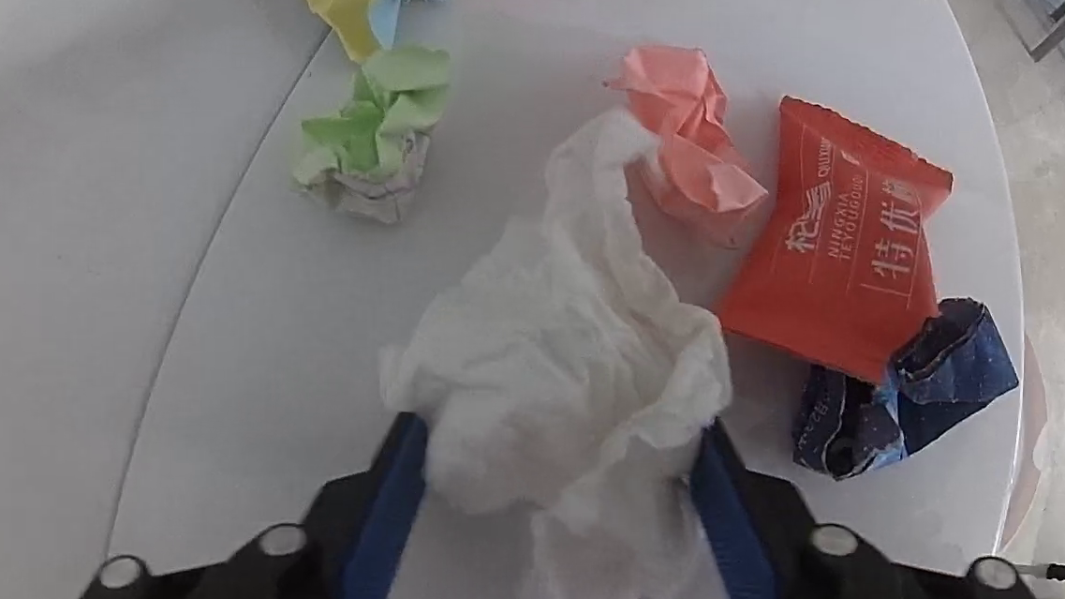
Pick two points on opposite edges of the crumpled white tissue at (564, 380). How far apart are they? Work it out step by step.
Real size ≈ 6.0 cm
Endpoints: (426, 426), (721, 328)
Size in pixels = √((721 − 426)² + (426 − 328)²) = 311 px
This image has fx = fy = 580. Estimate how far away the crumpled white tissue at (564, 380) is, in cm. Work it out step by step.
Distance from the camera = focal length × real size / size in pixels = 580 × 6.0 / 311 = 11.2 cm
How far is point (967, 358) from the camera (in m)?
0.100
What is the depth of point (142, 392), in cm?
12.3
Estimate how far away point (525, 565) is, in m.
0.120
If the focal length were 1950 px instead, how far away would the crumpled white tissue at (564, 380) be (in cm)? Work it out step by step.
Distance from the camera = focal length × real size / size in pixels = 1950 × 6.0 / 311 = 37.6 cm
